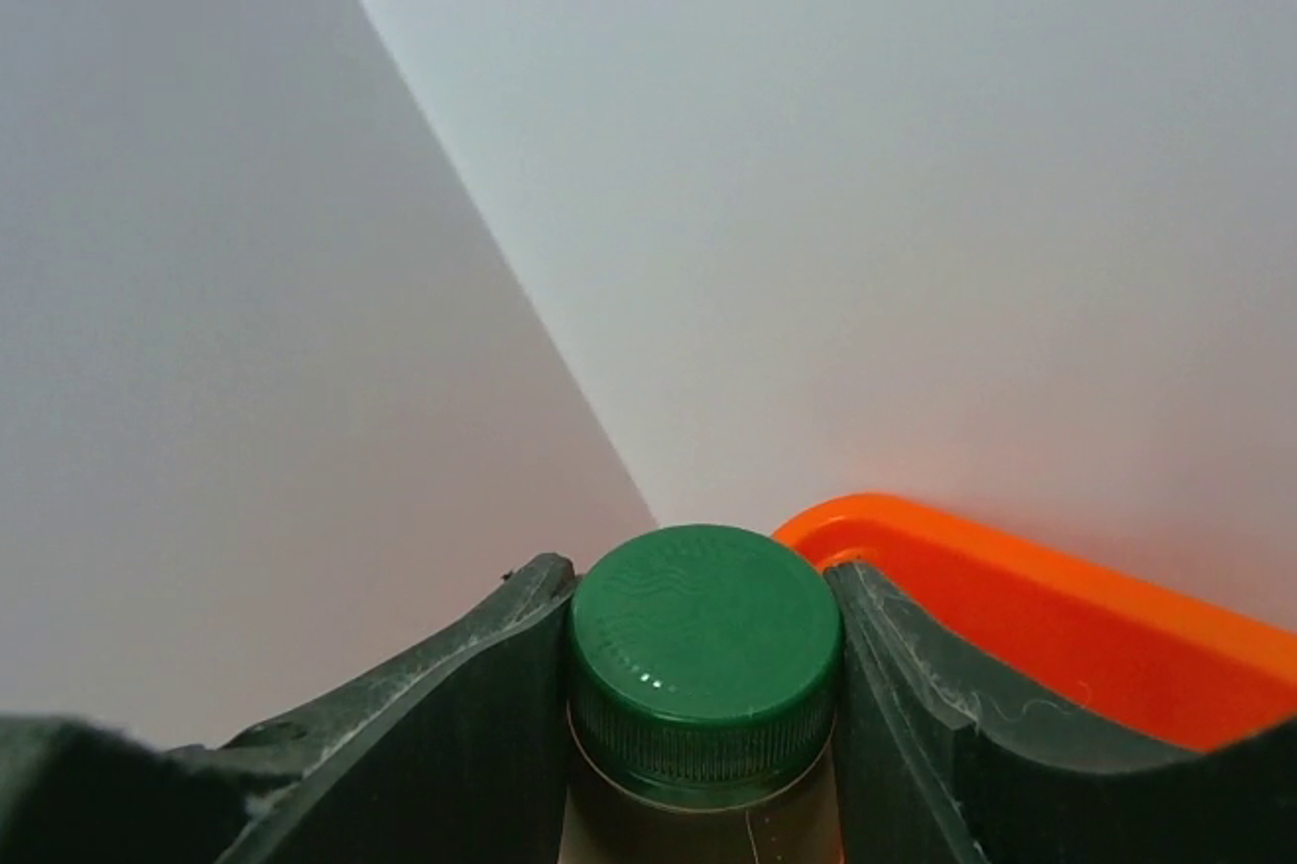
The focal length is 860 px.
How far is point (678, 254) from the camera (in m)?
0.394
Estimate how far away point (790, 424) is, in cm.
42.2
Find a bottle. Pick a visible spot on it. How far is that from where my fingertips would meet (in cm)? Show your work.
Where the fingertips would meet: pixel (702, 576), depth ≈ 14.9 cm
Bottle: pixel (699, 855), depth ≈ 11.3 cm
Ahead = object depth - fingertip depth = 11.3 - 14.9 = -3.6 cm
Right of the fingertips ≈ 0.0 cm
Down from the fingertips ≈ 3.3 cm
Straight-line distance = √(ahead² + right² + down²) = √((-3.6)² + 0.0² + 3.3²) = 4.9 cm
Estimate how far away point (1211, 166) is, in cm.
23.0
